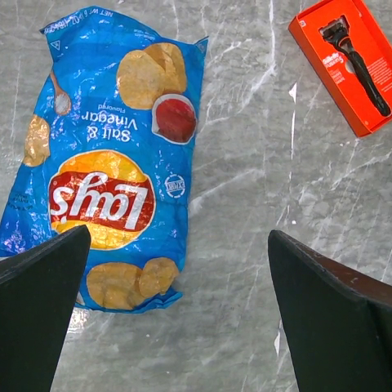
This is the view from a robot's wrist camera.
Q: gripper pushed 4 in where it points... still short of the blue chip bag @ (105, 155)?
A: Yes.
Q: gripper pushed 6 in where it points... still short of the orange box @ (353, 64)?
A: Yes.
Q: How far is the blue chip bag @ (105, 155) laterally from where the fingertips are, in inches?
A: 3 in to the left.
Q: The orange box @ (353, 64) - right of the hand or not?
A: Yes.
